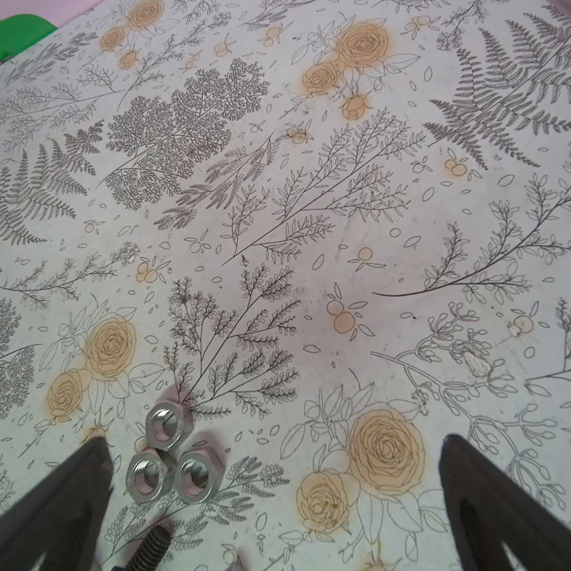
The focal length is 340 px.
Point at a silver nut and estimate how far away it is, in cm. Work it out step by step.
Position in the image: (199, 474)
Endpoints: (175, 475), (223, 475)
Size in pixels = 223 − 175 = 48 px
Actual size ≈ 2.7 cm
Distance = focal length × actual size / size in pixels = 340 × 2.7 / 48 = 19.1 cm
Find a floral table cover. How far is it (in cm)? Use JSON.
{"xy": [337, 205], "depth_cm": 22.9}
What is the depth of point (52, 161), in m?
0.30
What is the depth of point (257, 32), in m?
0.30
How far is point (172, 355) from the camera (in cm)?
22.2
